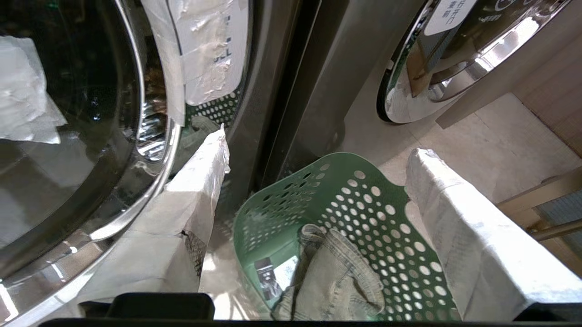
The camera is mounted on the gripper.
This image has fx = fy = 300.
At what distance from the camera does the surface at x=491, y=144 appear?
110.3 cm
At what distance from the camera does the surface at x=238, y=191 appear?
44.8 cm
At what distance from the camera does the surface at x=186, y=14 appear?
15.9 cm
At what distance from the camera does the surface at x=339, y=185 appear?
54.5 cm
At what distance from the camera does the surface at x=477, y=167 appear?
102.1 cm
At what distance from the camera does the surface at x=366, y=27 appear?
28.5 cm
